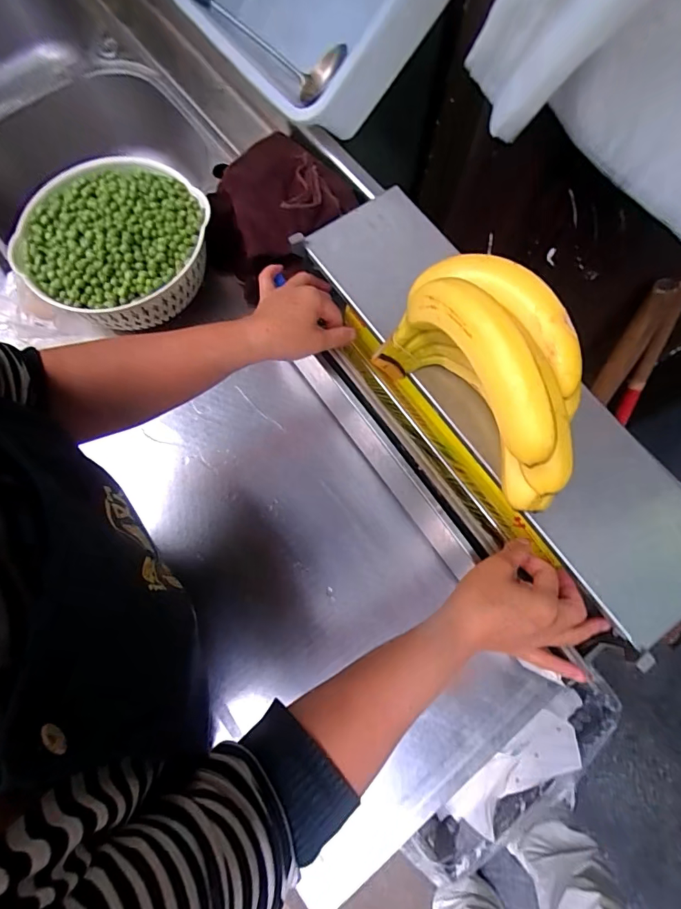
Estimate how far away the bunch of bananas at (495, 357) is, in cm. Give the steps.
Opposite edges: (407, 295), (572, 468)
Physical span ≈ 19.9 cm
Span in the image = √((572 − 407)² + (468 − 295)²) = 239 px
Focal length ≈ 440 px
Depth = focal length × physical span ÷ span in the image = 440 × 19.9 ÷ 239 = 36.6 cm
